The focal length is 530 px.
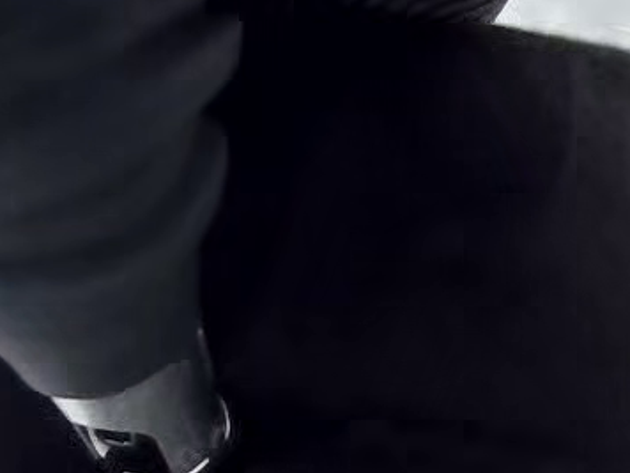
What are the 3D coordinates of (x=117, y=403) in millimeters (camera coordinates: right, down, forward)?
(-28, 23, 70)

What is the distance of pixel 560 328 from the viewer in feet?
0.317

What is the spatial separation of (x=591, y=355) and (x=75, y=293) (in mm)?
85

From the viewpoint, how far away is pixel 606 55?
0.341 ft

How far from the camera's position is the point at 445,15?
0.091 metres

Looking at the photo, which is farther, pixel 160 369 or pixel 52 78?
pixel 160 369

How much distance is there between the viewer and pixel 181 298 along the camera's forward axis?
0.063 meters

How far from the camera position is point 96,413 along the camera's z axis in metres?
0.071

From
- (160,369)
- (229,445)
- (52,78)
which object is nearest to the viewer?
(52,78)

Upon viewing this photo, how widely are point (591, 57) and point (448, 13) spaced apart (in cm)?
2.9

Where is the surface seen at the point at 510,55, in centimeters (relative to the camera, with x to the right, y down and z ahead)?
(3.1, -2.9, 9.8)

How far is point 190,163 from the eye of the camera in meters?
0.054

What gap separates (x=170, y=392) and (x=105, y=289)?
0.087 feet

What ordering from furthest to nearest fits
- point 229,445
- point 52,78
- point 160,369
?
point 229,445, point 160,369, point 52,78

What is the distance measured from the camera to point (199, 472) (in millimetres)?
87

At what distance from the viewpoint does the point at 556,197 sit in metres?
0.098

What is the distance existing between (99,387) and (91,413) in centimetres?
1.0

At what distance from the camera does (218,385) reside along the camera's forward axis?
0.082 metres

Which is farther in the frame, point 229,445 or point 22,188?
point 229,445

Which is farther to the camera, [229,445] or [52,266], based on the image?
[229,445]

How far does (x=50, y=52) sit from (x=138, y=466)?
69 millimetres

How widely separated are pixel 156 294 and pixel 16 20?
0.031m

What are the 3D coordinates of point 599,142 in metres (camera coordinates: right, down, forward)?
(0.047, -0.015, 0.102)
